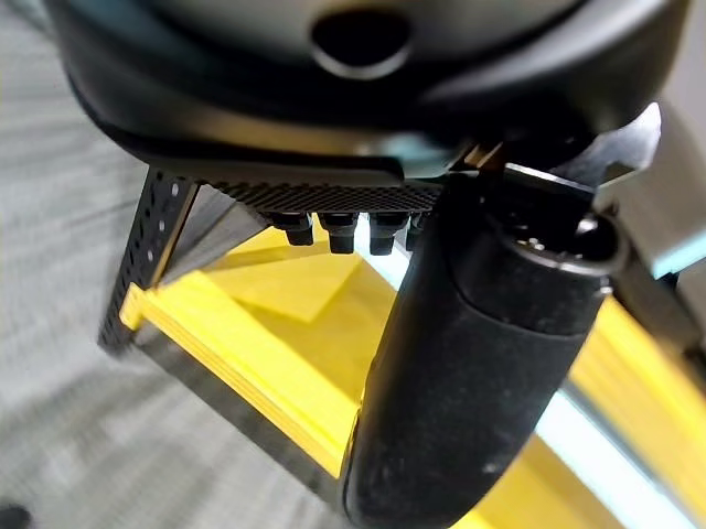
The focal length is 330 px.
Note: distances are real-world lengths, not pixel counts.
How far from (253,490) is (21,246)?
0.57 m

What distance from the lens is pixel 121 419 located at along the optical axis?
1.672 ft

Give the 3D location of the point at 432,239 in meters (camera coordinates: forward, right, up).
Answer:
(0.069, 0.014, 0.008)

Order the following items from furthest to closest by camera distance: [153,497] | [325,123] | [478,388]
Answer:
[153,497]
[478,388]
[325,123]

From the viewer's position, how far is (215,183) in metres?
0.07

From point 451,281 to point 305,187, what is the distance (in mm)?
39

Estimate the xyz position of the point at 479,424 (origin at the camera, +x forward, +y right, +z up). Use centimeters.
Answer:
(7.6, 2.6, -3.4)

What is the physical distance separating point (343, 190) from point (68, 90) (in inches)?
44.22

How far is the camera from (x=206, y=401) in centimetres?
59.4

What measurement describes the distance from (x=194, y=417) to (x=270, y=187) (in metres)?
0.62

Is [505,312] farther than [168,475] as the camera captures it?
No

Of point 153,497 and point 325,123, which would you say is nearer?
point 325,123

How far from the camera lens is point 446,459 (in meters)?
0.08

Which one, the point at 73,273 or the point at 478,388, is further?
the point at 73,273

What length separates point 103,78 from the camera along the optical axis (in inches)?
1.82

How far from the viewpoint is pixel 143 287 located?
0.48 metres

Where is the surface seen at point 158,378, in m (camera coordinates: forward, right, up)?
(0.567, -0.356, -0.171)

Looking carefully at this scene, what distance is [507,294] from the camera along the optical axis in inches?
2.41

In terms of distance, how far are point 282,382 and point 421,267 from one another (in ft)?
1.54

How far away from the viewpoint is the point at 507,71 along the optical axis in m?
0.05

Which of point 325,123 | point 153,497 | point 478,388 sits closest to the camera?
point 325,123

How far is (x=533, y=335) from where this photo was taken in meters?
0.06

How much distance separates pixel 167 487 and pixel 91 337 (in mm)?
268
